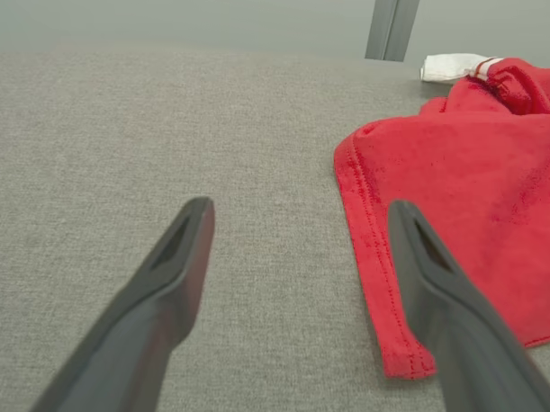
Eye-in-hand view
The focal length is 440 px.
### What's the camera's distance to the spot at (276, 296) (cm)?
22.0 cm

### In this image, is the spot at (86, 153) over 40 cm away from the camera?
nope

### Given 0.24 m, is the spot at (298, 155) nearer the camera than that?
nope

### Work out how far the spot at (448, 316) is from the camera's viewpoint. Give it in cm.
7.3 cm

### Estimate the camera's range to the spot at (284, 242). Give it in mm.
244 mm

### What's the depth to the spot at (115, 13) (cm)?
75.8 cm

